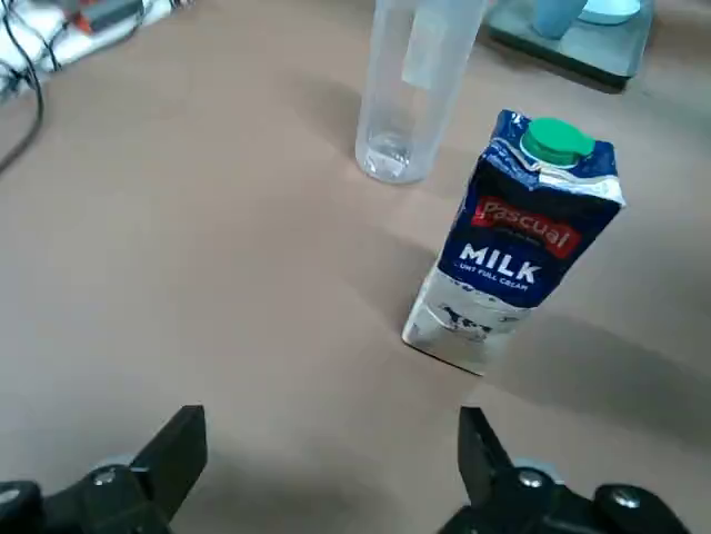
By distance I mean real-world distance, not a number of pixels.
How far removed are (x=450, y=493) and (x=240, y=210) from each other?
309mm

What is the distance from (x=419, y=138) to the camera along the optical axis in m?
0.423

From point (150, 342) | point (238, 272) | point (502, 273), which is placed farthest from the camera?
point (238, 272)

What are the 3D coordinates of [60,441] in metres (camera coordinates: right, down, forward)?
(-0.203, 0.115, 0.292)

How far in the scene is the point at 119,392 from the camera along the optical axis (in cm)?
31.5

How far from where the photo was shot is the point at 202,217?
1.366 feet

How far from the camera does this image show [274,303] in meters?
0.372

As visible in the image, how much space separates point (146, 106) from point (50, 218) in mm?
183

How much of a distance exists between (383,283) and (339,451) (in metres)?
0.152

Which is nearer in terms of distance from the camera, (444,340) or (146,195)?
(444,340)

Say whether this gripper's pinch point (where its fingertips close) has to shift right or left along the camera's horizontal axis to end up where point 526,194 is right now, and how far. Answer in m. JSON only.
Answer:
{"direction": "right", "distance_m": 0.089}

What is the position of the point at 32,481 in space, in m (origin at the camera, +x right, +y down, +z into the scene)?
(-0.210, 0.135, 0.277)

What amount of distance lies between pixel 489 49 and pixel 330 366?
1.916ft

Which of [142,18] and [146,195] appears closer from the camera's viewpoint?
[146,195]

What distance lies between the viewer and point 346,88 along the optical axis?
22.26 inches

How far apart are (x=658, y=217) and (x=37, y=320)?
2.063 feet

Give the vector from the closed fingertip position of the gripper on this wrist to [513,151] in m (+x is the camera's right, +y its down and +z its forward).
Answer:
(0.087, -0.111, 0.060)

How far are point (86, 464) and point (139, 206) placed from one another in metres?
0.234

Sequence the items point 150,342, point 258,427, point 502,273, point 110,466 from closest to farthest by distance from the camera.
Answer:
point 110,466 < point 502,273 < point 258,427 < point 150,342

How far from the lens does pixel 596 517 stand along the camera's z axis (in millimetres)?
90

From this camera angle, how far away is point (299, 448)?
0.308 metres

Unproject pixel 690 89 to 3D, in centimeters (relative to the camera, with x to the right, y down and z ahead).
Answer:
(52.3, -28.8, 67.3)

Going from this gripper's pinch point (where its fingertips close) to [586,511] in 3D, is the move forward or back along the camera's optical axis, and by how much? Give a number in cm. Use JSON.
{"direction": "back", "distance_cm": 6.3}

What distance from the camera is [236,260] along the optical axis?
39.2cm

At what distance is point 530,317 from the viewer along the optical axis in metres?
0.395

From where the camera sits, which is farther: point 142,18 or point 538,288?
point 142,18

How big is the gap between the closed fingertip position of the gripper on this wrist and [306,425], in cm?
17.5
